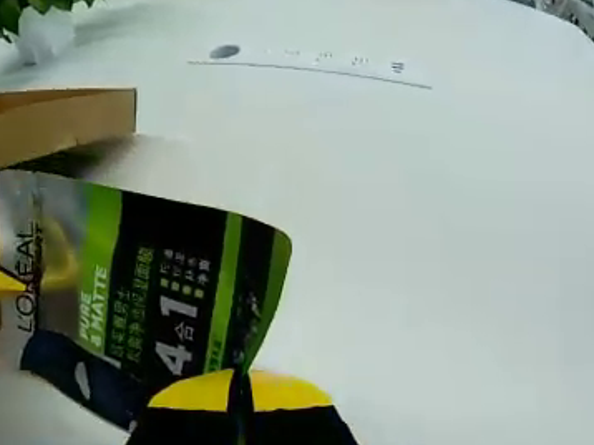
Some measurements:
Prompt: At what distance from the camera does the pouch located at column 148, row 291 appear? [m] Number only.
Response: 0.130

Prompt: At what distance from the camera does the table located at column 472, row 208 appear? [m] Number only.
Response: 0.222

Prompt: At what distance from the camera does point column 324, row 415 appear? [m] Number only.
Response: 0.078

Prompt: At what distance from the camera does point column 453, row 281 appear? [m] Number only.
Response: 0.189

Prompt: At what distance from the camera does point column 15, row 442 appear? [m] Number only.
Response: 0.122

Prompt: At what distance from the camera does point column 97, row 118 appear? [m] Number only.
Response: 0.228

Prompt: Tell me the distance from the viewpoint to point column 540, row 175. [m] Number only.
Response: 0.241

